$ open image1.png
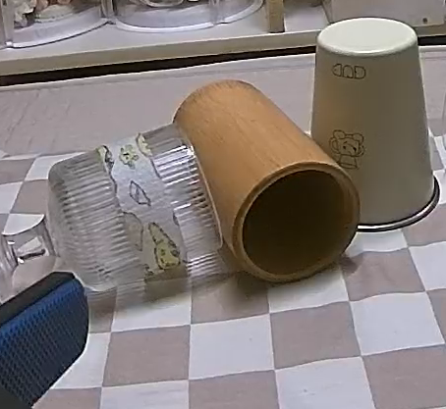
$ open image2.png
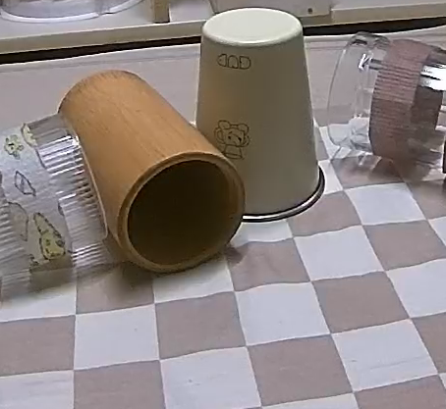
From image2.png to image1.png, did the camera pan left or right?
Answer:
Left.
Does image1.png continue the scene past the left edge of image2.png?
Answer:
Yes.
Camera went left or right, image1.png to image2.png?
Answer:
Right.
